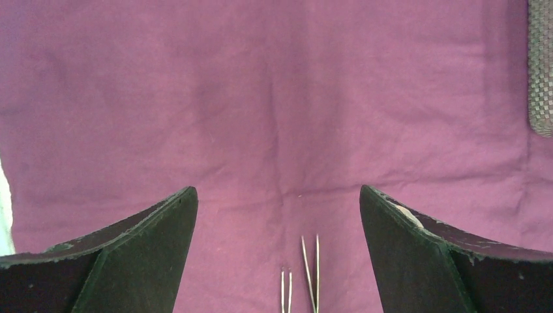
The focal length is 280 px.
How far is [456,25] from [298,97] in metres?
0.201

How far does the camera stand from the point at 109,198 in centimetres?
28.5

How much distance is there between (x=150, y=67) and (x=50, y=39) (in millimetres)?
92

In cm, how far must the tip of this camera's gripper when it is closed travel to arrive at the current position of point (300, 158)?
16.2

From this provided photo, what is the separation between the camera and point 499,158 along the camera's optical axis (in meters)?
0.345

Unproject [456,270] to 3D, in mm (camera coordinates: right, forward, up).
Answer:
(42, 67, -27)

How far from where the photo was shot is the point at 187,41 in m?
0.279

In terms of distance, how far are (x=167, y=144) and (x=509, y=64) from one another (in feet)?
1.324

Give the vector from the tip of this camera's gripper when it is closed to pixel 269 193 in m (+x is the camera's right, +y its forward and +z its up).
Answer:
(-0.011, 0.159, -0.021)

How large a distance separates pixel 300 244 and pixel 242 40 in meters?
0.230

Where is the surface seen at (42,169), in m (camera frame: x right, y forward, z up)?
(-0.234, 0.274, -0.012)

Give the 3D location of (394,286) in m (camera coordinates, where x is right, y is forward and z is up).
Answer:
(0.042, 0.103, -0.047)

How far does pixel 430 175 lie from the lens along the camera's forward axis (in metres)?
0.334

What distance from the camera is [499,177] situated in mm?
347

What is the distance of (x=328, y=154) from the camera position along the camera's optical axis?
313 mm

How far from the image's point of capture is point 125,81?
0.275 metres

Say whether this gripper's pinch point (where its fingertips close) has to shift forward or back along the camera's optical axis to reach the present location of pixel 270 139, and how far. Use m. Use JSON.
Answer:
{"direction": "forward", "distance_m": 0.152}

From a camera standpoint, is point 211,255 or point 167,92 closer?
point 167,92

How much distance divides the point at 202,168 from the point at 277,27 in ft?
0.543

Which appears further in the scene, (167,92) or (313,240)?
(313,240)

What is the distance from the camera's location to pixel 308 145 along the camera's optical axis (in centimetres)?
30.8

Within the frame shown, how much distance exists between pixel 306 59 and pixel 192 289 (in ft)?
0.913

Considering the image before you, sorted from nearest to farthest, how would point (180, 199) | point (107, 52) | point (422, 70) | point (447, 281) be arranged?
1. point (447, 281)
2. point (180, 199)
3. point (107, 52)
4. point (422, 70)

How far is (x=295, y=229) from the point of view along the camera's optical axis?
31.7 centimetres

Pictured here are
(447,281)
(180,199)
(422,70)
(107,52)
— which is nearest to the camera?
(447,281)

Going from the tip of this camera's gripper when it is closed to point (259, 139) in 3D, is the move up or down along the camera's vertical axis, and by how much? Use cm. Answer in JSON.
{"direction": "up", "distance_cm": 3.8}

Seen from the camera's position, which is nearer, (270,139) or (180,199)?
(180,199)
